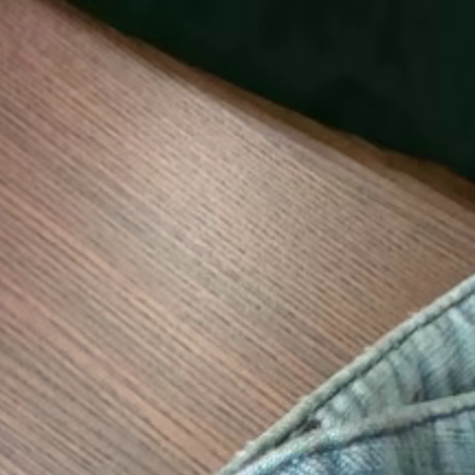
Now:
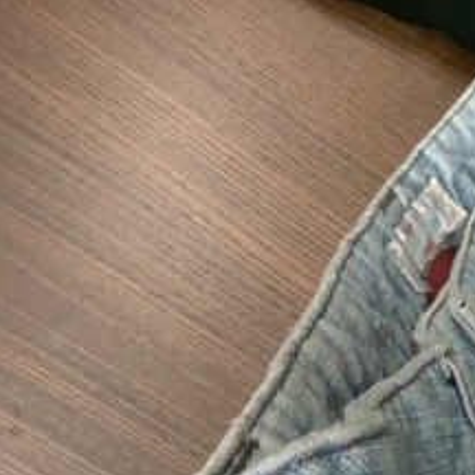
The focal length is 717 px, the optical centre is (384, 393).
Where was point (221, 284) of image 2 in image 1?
[125, 474]
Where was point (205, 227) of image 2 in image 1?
[109, 401]
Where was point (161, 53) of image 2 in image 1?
[65, 185]
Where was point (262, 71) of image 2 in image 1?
[187, 208]
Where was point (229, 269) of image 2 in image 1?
[136, 454]
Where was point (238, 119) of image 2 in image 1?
[155, 267]
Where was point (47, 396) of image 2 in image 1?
out of view
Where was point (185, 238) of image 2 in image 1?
[84, 414]
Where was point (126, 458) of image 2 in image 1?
out of view
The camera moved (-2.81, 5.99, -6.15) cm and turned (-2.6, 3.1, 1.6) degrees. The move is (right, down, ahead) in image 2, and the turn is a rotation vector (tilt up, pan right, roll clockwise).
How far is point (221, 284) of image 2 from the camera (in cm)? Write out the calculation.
In image 1: (125, 474)
Lens distortion: small
With the camera's turn undone = (125, 474) rotated by (2.6, -3.1, -1.6) degrees = (83, 450)
Shift in y = 450 − 284 = 166 px
Pixels from centre = 450 − 393 = 57 px
Depth = (focal length × move down − pixels from centre × move ahead) / shift = (717 × 5.99 − 57 × (-6.15)) / 166 = (4294.83 − (-350.55)) / 166 = 4645.38 / 166 = 28.0 cm
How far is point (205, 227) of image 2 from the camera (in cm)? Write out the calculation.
In image 1: (109, 401)
Lens distortion: small
With the camera's turn undone = (109, 401) rotated by (2.6, -3.1, -1.6) degrees = (63, 377)
Shift in y = 377 − 227 = 150 px
Pixels from centre = 377 − 393 = -16 px
Depth = (focal length × move down − pixels from centre × move ahead) / shift = (717 × 5.99 − (-16) × (-6.15)) / 150 = (4294.83 − 98.4) / 150 = 4196.43 / 150 = 28.0 cm
